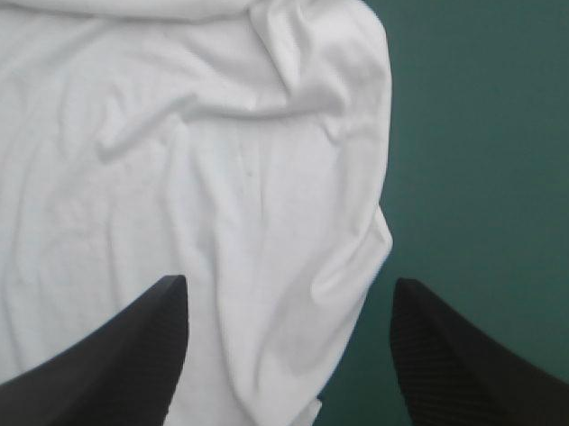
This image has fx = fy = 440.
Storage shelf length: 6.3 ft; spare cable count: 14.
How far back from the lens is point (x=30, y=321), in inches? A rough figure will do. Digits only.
14
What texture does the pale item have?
It is plain, with soft wrinkles and folds.
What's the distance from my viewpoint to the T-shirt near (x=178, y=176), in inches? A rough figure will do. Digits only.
14
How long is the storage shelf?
6.3 ft
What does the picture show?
A crumpled white cloth lies on a dark green surface, with two dark, blurry gripper fingers at the bottom.
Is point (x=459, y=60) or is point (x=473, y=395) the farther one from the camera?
point (x=459, y=60)
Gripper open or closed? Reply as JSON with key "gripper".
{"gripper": "open"}
